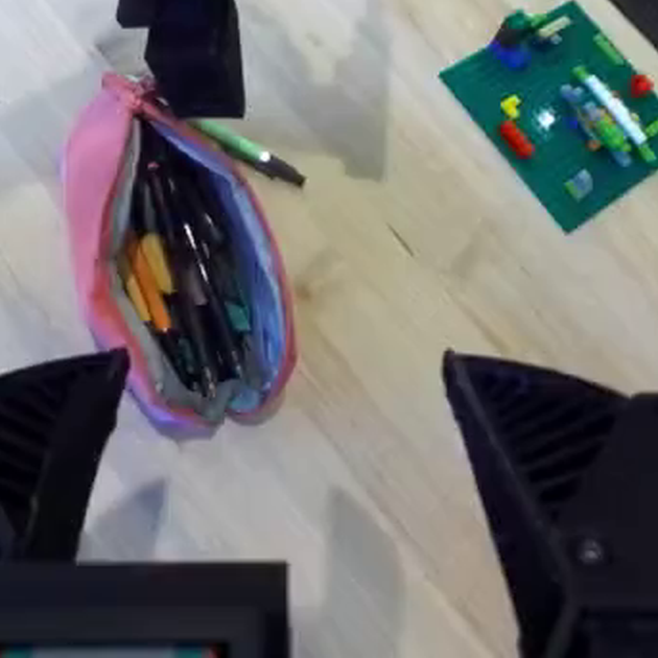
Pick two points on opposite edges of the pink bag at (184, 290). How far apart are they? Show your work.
Physical size: about 20.8 cm
Endpoints: (112, 73), (225, 413)
Apparent size = sqrt((225 - 112)^2 + (413 - 73)^2) = 358 px
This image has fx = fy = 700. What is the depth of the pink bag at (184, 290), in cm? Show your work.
Distance = focal length * physical size / apparent size = 700 * 20.8 / 358 = 40.7 cm
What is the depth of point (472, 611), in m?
0.431
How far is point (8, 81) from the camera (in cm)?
48.5
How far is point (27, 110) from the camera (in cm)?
48.1
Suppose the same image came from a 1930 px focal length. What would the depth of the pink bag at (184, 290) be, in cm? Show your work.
Distance = focal length * physical size / apparent size = 1930 * 20.8 / 358 = 112.1 cm
